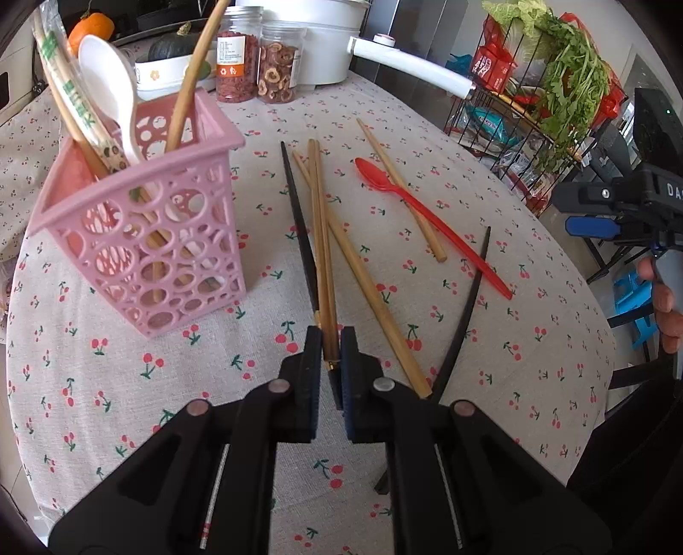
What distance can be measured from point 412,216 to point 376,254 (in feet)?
0.199

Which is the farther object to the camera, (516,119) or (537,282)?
(516,119)

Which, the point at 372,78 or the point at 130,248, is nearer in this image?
the point at 130,248

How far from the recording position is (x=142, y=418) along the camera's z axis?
0.306ft

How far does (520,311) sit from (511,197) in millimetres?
183

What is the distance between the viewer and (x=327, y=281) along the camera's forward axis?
144mm

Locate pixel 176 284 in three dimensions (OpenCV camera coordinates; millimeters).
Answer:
(-69, 7, 104)

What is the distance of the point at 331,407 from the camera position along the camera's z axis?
12.0 centimetres

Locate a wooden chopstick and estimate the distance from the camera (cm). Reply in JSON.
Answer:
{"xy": [320, 239], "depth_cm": 16.3}

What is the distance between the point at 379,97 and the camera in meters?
0.394

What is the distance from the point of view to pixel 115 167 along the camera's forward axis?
0.081 meters

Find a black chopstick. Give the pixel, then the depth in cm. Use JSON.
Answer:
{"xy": [299, 231], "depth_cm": 17.7}

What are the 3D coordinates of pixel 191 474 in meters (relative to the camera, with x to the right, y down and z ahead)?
(-0.031, 0.047, 0.040)

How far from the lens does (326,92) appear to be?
1.182 ft

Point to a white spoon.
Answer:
(111, 86)

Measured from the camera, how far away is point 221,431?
2.37 inches

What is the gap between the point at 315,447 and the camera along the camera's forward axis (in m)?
0.106

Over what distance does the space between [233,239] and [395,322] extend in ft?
0.335

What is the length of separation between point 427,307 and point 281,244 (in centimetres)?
10.5

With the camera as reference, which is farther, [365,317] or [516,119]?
[516,119]

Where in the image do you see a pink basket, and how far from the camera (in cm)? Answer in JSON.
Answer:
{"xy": [141, 239], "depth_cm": 7.4}
